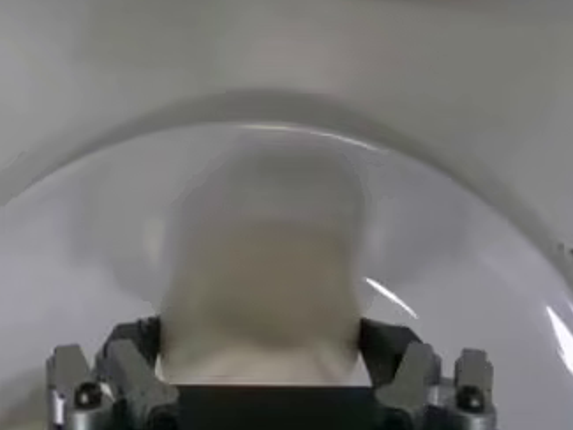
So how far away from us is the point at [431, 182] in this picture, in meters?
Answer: Close to 0.256 m.
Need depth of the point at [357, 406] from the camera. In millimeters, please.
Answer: Close to 164 mm.
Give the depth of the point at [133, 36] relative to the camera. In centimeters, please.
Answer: The depth is 25.9 cm.
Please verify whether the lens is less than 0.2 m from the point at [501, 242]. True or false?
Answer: False
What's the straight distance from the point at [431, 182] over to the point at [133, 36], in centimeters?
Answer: About 14.8 cm.
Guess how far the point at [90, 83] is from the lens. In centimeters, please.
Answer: Around 25.3 cm.
